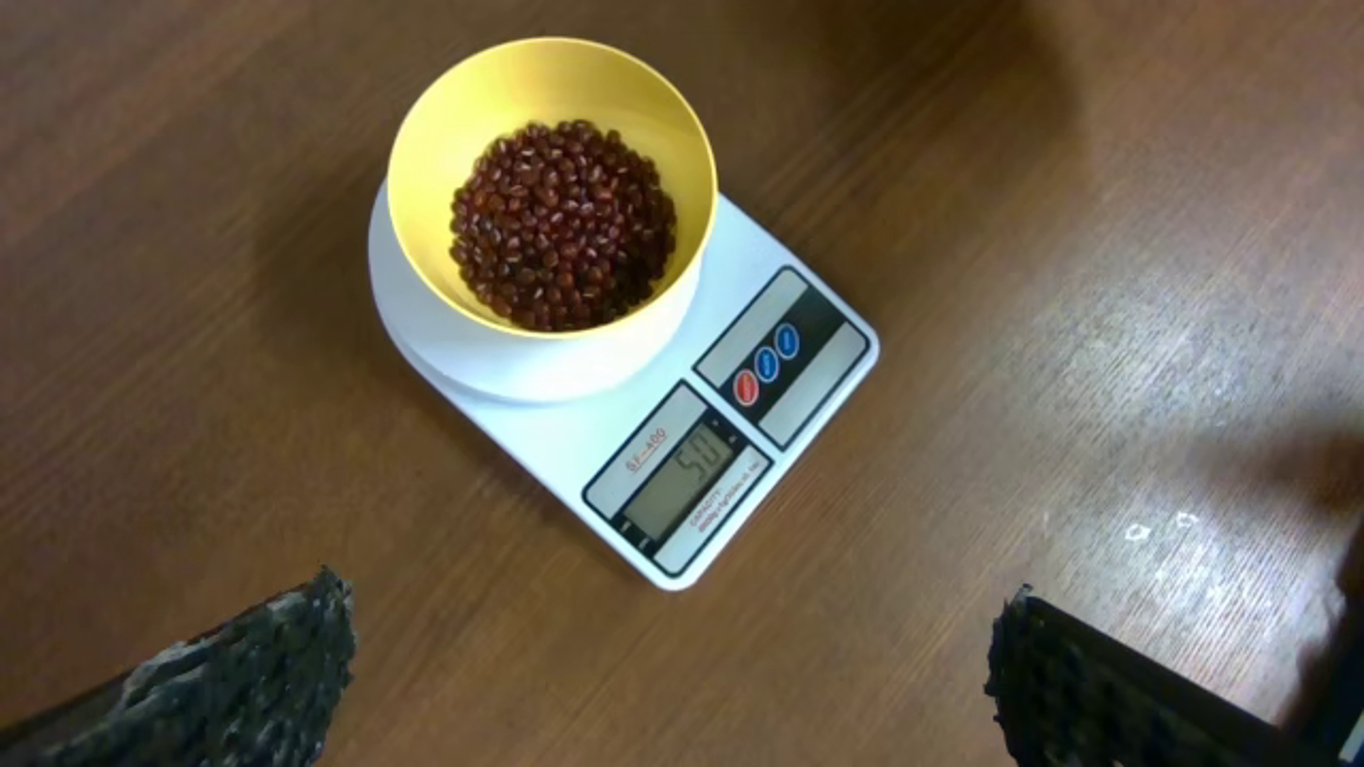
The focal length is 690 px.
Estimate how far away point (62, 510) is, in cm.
29.9
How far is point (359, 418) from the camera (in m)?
0.316
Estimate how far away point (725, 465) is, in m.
0.306
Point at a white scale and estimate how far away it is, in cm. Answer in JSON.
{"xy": [689, 418], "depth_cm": 30.5}
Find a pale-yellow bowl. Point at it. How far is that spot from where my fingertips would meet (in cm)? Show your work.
Where the fingertips would meet: pixel (676, 629), depth: about 9.5 cm
Pale-yellow bowl: pixel (546, 77), depth: about 27.9 cm
Ahead = object depth - fingertip depth = 27.9 - 9.5 = 18.4 cm
Right of the fingertips: about -5.4 cm
Down from the fingertips: about -15.8 cm
Straight-line distance = sqrt(ahead^2 + right^2 + down^2) = sqrt(18.4^2 + (-5.4)^2 + (-15.8)^2) = 24.8 cm
